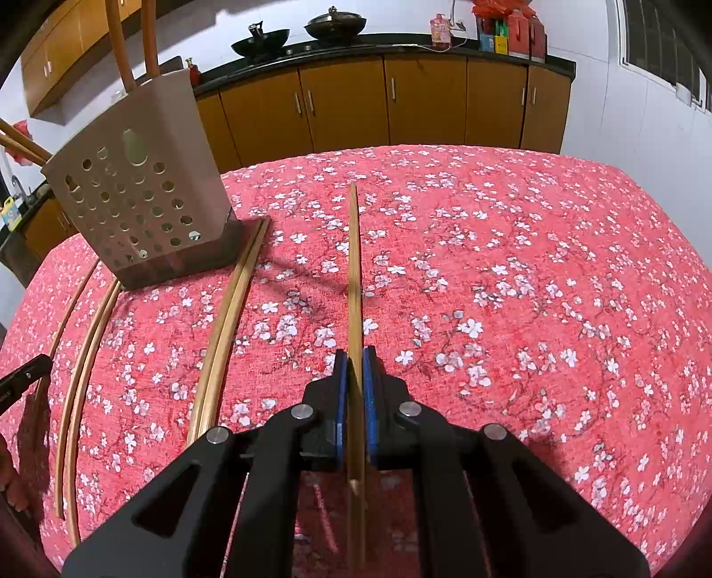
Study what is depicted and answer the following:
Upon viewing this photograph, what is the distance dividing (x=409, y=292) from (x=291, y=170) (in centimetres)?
21.1

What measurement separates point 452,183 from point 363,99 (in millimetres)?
1124

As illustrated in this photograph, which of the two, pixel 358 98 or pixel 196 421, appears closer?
pixel 196 421

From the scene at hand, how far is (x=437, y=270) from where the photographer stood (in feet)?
0.54

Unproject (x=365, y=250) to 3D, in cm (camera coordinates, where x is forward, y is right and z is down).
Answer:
(18.4, 0.6, -2.6)

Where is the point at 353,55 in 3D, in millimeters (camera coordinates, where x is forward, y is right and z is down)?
(876, -7, -1019)

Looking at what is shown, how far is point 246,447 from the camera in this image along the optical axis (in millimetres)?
67

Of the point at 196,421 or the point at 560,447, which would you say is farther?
the point at 196,421

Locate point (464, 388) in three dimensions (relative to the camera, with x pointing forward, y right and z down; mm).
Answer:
(116, 51, 47)

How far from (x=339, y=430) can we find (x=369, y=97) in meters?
1.34

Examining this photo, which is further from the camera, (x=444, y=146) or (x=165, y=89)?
(x=444, y=146)

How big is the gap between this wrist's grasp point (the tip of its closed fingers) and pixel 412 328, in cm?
3.4

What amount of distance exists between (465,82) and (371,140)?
1.924 feet

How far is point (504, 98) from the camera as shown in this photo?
1027 millimetres

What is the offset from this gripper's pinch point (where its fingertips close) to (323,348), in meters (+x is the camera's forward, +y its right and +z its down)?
(0.009, -0.017, -0.006)

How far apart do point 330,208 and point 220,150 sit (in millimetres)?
1279

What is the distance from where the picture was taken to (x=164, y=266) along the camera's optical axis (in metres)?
0.18

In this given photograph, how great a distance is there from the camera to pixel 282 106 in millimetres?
1027

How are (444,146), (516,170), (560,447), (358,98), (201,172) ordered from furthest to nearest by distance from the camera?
1. (358,98)
2. (444,146)
3. (516,170)
4. (201,172)
5. (560,447)

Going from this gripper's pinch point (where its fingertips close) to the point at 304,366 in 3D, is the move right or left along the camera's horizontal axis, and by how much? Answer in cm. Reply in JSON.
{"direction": "left", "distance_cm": 2.7}

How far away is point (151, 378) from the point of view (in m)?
0.13

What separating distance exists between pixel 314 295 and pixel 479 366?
0.329ft

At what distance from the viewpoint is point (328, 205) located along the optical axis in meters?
0.23

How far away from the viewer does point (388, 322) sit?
14.5cm

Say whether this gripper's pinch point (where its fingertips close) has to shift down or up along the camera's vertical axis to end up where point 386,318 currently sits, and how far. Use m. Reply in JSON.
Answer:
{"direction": "up", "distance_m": 0.021}

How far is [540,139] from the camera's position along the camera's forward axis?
47.16 inches

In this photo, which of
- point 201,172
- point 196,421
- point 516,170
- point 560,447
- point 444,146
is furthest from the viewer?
point 444,146
